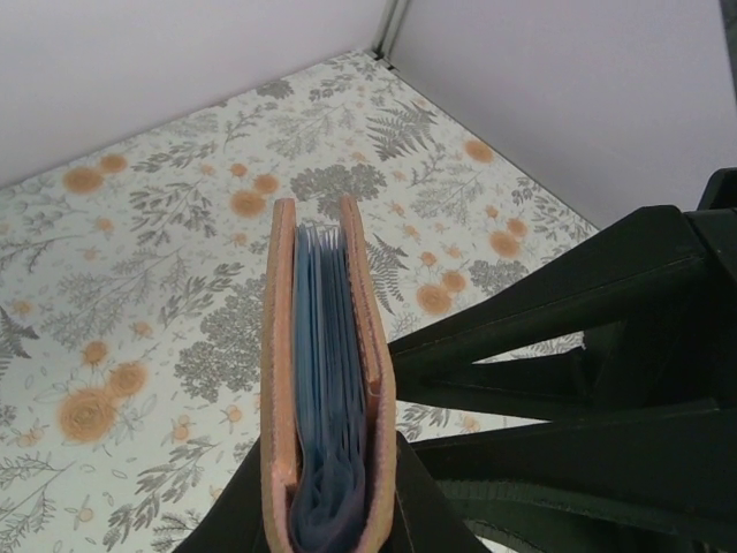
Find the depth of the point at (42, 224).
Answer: 47.4 cm
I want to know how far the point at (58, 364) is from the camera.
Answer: 40.6 cm
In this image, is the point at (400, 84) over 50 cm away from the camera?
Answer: Yes
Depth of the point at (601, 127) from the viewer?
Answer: 72.8 cm
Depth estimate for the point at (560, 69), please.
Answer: 72.2 cm
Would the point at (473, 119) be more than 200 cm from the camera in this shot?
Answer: No
